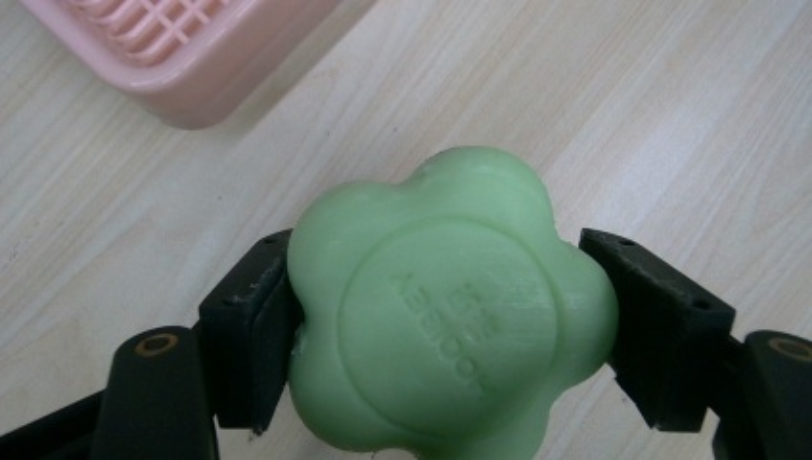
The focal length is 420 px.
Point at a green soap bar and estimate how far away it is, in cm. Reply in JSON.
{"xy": [460, 307], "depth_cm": 7.0}
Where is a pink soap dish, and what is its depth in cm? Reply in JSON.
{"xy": [184, 52], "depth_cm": 12.6}
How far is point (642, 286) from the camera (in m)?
0.077
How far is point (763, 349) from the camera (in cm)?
6.2
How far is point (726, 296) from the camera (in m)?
0.160
